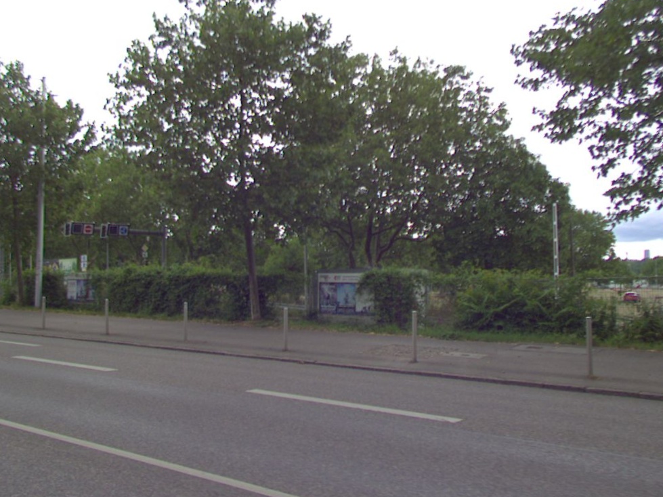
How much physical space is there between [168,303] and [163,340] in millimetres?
7039

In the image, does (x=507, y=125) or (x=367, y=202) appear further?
(x=507, y=125)

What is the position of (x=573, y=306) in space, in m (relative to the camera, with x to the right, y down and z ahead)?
(5.37, 1.25, 15.37)

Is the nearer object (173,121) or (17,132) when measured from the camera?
(173,121)

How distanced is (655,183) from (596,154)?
5.56 ft

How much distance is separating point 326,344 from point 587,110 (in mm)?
7786

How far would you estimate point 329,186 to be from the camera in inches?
765

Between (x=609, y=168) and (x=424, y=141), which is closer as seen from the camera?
(x=609, y=168)

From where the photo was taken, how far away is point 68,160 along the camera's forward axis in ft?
86.5

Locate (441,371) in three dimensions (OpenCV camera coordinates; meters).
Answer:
(1.82, 2.00, 11.40)

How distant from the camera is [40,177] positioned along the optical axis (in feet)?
80.3

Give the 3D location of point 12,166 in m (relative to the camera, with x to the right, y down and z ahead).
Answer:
(-11.49, -2.88, 23.74)

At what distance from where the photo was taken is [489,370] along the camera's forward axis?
11414 mm

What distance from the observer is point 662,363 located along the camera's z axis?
456 inches

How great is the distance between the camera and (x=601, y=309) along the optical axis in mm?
15113

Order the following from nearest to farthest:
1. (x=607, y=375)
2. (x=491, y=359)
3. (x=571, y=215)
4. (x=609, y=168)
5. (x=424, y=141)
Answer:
1. (x=607, y=375)
2. (x=491, y=359)
3. (x=609, y=168)
4. (x=571, y=215)
5. (x=424, y=141)

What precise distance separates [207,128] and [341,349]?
653 cm

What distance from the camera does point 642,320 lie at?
14.7 metres

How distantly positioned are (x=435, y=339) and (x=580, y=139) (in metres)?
5.36

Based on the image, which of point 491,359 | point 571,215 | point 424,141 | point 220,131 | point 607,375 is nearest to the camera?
point 607,375

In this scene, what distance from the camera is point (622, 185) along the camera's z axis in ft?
49.5

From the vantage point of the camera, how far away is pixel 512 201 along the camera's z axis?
108 feet

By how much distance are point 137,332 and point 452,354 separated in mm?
9186
